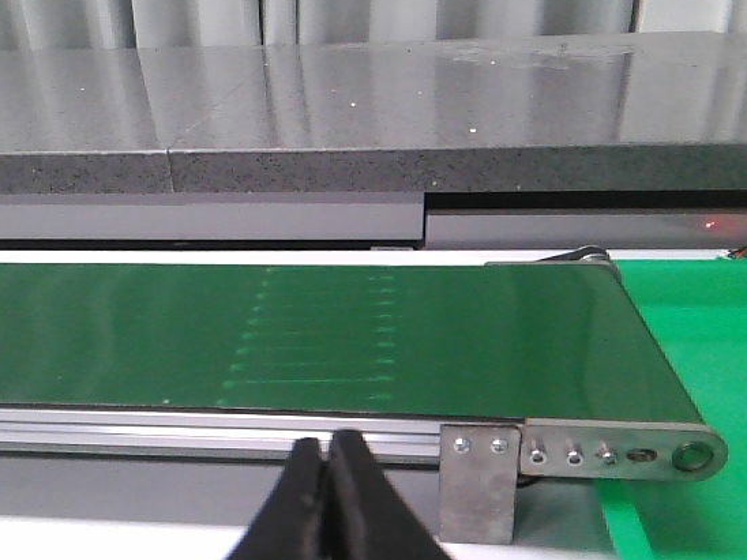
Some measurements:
Measured left/right from the fingertips, the green tray near (687,538) sits 6.5 inches to the right.
The approach depth from the fingertips to the green tray near (687,538) is about 6.2 inches.
Judging by the wrist camera, the tool tip reaches alignment with the green tray near (687,538) by moving down.
